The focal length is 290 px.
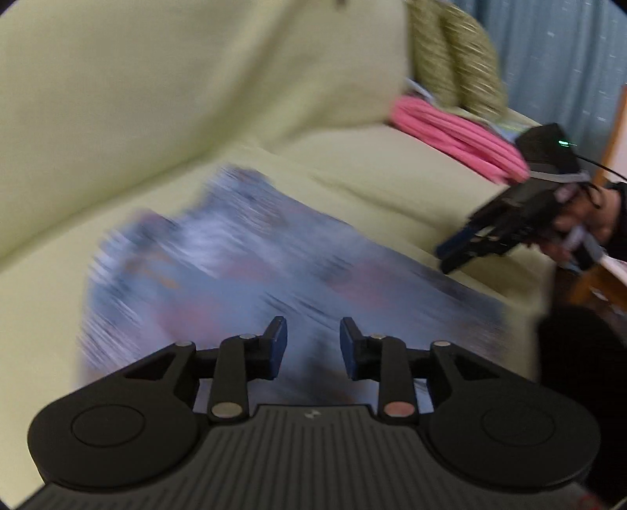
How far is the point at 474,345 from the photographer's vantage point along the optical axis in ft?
0.76

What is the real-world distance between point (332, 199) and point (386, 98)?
442 mm

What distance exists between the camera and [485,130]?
0.54 m

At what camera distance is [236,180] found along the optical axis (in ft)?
1.09

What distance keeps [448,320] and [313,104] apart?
492mm

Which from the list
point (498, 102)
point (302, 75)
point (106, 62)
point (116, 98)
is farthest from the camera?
point (498, 102)

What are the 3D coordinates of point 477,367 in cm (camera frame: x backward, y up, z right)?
(-7.8, -3.4, 5.1)

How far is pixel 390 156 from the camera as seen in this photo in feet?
1.73

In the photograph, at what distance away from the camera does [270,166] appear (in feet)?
1.49

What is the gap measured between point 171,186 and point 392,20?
64.2 cm

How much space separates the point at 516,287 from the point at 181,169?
519mm

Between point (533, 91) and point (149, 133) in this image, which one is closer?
point (149, 133)

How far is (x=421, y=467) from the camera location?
4.3 cm

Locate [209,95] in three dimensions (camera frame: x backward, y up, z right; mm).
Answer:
(-408, 271, -176)

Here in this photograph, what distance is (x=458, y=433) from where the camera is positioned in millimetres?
50

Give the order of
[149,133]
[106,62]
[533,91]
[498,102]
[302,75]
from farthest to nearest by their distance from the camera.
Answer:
[533,91] → [498,102] → [302,75] → [149,133] → [106,62]

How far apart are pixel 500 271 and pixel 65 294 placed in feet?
1.68

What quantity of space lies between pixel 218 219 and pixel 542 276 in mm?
437

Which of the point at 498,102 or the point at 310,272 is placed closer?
the point at 310,272

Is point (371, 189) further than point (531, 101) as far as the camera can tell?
No

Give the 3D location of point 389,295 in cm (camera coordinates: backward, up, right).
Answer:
(-25.6, -3.2, 6.5)

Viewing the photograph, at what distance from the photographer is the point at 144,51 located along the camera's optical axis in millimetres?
276

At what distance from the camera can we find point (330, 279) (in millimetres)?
254
